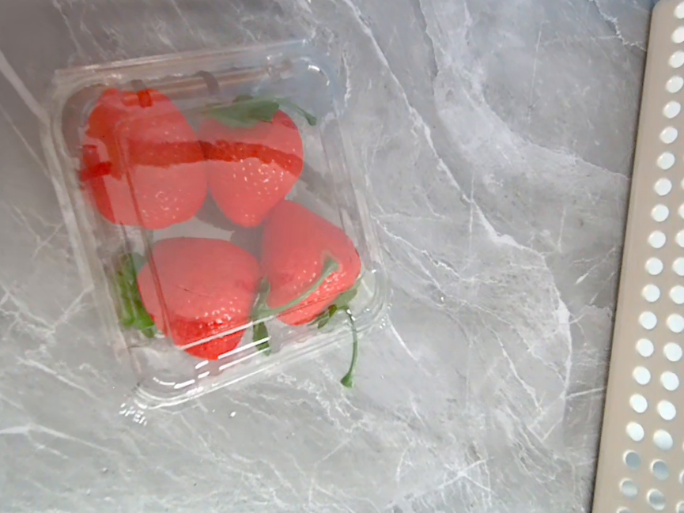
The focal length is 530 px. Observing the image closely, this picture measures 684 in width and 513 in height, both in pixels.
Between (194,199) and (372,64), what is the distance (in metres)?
0.118

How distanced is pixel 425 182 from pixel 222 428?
0.141 metres

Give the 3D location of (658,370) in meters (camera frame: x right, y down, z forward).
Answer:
(0.174, 0.059, 0.301)

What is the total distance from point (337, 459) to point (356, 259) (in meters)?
0.091

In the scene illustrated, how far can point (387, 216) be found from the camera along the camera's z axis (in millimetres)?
250

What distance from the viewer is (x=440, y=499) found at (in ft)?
0.867

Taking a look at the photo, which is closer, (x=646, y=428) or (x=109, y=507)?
(x=109, y=507)

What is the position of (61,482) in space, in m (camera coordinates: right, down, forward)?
(-0.098, 0.074, 0.180)

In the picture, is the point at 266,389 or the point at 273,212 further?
the point at 266,389

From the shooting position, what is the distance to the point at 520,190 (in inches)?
11.54

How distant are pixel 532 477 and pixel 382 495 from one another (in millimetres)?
100

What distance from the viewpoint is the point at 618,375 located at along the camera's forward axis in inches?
12.66

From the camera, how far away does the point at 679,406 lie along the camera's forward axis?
288mm

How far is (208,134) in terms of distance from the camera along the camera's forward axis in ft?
0.559

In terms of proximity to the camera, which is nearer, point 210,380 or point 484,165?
point 210,380

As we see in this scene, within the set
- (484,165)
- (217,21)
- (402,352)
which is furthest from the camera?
(484,165)

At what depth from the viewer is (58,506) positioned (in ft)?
0.590

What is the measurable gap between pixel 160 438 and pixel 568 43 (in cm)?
29.1

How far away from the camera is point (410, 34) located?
0.257 meters

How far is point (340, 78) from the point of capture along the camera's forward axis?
0.774 feet

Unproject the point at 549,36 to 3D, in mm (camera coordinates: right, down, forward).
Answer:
(116, -116, 305)

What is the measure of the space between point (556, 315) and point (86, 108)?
25.7 cm

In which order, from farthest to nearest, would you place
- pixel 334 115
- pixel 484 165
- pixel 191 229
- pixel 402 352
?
pixel 484 165, pixel 402 352, pixel 334 115, pixel 191 229
